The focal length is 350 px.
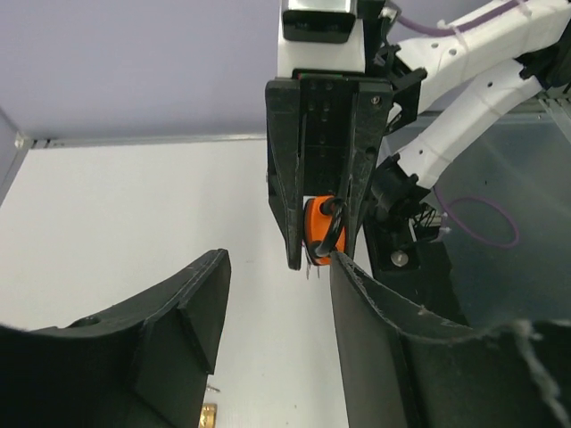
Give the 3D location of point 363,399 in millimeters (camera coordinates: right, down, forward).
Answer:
(17, 41, 78)

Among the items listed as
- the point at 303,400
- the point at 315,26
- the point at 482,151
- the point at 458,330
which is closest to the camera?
the point at 458,330

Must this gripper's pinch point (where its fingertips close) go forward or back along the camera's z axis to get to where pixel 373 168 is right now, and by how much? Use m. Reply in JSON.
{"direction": "forward", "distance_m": 0.086}

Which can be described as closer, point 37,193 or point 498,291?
point 498,291

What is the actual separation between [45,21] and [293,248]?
0.667m

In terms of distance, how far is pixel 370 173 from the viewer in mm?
234

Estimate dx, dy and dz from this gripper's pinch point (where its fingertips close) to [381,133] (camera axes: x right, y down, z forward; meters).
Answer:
(0.065, -0.072, 0.080)

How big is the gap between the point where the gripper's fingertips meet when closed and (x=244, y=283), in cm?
46.0

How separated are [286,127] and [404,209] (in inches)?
14.52

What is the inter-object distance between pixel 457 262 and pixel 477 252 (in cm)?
4.7

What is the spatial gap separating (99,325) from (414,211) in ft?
1.768

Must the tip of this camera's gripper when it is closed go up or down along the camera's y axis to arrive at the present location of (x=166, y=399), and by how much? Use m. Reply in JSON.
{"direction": "down", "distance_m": 0.025}

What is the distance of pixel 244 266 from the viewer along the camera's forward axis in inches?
24.06

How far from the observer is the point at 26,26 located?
1.982ft

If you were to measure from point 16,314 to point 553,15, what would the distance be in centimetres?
82.6

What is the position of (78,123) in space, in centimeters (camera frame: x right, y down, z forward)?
(-47.9, -21.4, 78.8)

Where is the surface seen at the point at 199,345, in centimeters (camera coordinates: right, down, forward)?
(-2.6, 3.8, 10.2)

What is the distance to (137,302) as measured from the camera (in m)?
0.087

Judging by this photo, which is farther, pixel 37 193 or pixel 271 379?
pixel 37 193

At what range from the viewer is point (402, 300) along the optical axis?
0.296 feet

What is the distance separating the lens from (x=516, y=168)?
738 millimetres

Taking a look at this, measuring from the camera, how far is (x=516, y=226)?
0.659 m

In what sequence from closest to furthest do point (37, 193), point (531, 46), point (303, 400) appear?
point (531, 46), point (303, 400), point (37, 193)

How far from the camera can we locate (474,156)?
2.483 ft

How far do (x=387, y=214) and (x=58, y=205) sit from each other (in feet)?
2.047

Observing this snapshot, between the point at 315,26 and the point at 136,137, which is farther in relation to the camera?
the point at 136,137

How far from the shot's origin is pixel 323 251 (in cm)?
20.5
